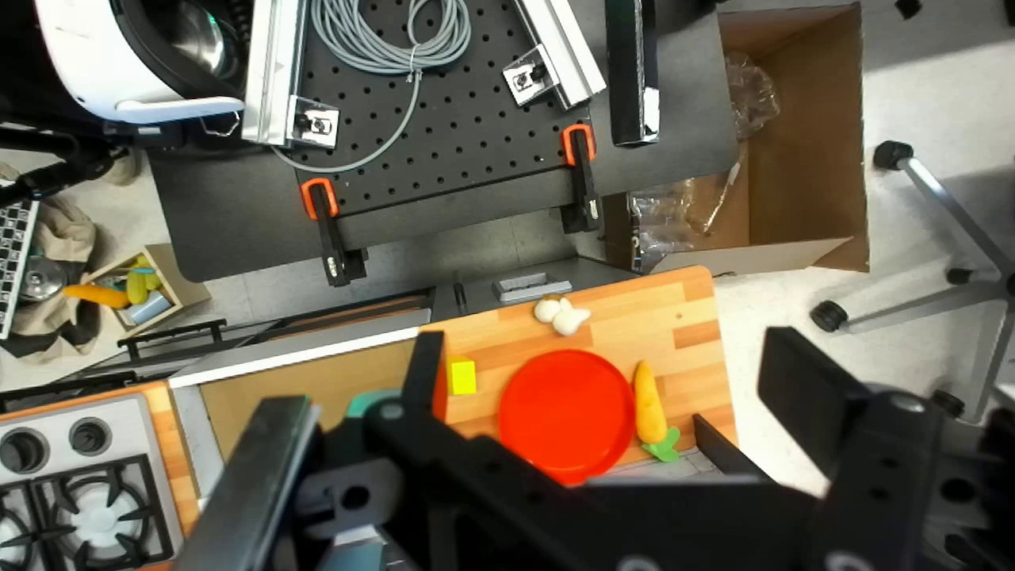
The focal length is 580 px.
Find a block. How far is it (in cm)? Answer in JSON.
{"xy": [460, 363], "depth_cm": 74.3}
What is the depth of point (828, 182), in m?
1.074
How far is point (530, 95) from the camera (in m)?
0.593
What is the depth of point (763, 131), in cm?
125.1
